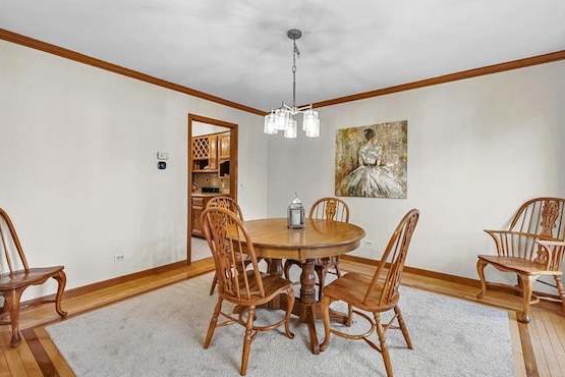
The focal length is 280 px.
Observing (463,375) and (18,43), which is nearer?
(463,375)

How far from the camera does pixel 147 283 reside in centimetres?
318

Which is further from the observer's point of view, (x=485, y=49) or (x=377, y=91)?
(x=377, y=91)

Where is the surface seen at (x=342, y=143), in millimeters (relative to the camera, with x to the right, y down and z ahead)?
(896, -673, 4138)

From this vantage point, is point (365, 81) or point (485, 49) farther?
point (365, 81)

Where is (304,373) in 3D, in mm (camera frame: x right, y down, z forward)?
(136, 1101, 1678)

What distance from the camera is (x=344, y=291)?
5.91 feet

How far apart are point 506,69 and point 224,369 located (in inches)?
147

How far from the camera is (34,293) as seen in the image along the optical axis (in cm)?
259

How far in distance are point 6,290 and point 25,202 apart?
91 cm

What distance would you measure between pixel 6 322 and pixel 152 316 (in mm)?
948

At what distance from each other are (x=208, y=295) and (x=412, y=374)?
1.91 m

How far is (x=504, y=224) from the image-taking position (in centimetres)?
290

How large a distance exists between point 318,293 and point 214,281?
1.03 m

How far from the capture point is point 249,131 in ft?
15.6

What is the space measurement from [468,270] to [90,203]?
4135 millimetres

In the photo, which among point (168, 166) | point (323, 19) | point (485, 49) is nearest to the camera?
point (323, 19)

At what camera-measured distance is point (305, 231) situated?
2.27 m

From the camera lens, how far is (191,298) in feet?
9.12

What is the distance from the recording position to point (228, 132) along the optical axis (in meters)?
5.58

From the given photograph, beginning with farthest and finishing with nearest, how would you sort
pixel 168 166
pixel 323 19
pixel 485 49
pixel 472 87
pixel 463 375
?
pixel 168 166, pixel 472 87, pixel 485 49, pixel 323 19, pixel 463 375

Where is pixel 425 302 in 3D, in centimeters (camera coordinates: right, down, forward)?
(136, 108, 265)

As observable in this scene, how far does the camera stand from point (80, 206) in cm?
285
